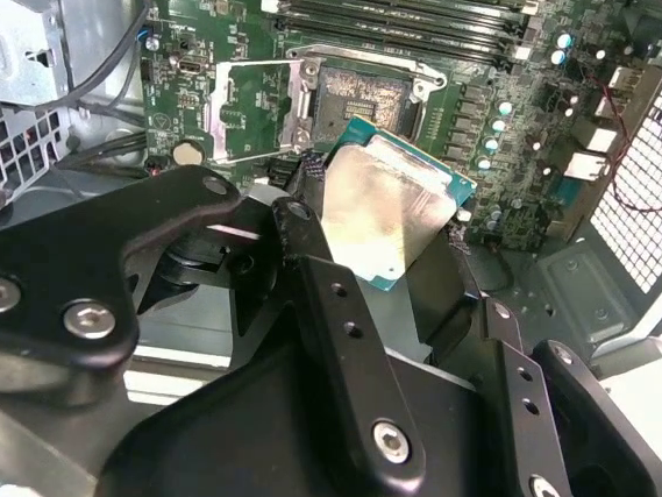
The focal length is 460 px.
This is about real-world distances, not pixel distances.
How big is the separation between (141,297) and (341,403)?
4.9 centimetres

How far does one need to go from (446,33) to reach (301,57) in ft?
0.290

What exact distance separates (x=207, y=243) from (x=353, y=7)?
219 mm

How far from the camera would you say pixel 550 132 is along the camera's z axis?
0.306 metres

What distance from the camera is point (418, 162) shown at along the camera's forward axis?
138 mm

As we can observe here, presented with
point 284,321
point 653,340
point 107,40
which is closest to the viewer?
point 284,321

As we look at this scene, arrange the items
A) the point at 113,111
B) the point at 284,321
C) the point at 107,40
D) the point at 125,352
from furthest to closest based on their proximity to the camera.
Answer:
1. the point at 113,111
2. the point at 107,40
3. the point at 284,321
4. the point at 125,352

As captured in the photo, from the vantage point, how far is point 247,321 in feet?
0.347

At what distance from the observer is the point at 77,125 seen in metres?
0.337

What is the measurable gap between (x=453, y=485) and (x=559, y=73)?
0.288 meters

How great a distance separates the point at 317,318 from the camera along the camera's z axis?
0.078 m

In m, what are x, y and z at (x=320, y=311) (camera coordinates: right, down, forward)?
(-0.002, 0.011, 0.079)

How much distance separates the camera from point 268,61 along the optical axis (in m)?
0.287

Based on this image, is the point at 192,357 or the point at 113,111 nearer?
the point at 192,357

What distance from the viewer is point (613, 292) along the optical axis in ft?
0.855

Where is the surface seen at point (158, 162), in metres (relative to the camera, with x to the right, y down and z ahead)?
(-0.121, -0.061, 0.327)

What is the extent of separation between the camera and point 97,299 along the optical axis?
0.211ft

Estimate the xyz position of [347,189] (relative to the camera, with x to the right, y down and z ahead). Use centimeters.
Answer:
(0.5, -1.8, 14.1)

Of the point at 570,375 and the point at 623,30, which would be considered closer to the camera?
the point at 570,375

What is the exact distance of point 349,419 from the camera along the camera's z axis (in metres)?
0.062

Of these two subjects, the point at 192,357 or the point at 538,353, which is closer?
the point at 538,353

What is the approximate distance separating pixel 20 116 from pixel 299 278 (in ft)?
0.924

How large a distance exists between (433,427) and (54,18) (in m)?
0.243
